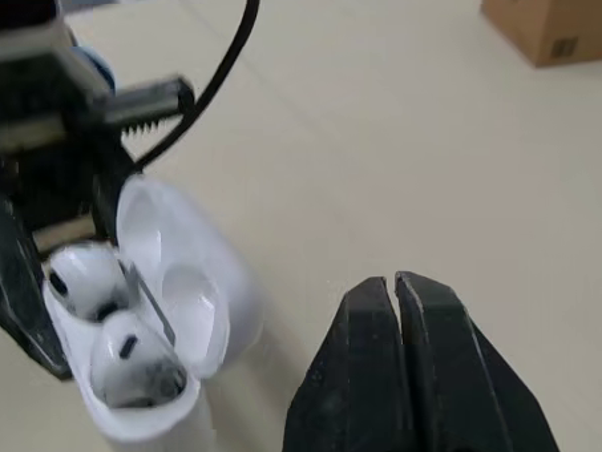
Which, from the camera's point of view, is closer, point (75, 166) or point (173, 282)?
point (173, 282)

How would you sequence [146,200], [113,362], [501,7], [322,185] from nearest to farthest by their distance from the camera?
[113,362], [146,200], [322,185], [501,7]

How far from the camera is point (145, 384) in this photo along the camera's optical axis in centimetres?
8.8

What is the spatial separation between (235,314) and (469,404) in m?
0.045

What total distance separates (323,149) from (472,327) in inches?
14.26

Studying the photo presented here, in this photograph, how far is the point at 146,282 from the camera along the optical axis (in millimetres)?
108

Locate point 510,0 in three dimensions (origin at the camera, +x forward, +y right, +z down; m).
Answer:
(0.525, 0.217, -0.234)

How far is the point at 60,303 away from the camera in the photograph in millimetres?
101

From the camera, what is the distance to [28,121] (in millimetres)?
156

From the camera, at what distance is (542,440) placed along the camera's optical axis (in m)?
0.058

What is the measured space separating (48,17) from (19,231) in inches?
2.60

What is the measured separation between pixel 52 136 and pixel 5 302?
6.2 centimetres

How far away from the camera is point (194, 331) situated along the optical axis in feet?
0.313

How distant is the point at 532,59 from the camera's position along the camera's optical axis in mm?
511

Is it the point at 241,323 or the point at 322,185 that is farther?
the point at 322,185

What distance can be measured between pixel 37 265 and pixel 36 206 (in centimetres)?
4.2

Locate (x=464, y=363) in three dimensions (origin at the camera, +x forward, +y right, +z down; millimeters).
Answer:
(65, 21, 18)

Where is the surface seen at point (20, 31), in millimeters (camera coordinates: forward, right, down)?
(155, -79, -55)

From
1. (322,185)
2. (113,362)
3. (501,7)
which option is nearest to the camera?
(113,362)

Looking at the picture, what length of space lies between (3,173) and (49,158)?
15 millimetres

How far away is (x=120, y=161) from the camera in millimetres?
166

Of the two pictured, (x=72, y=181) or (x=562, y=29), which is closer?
(x=72, y=181)

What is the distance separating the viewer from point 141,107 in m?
0.168
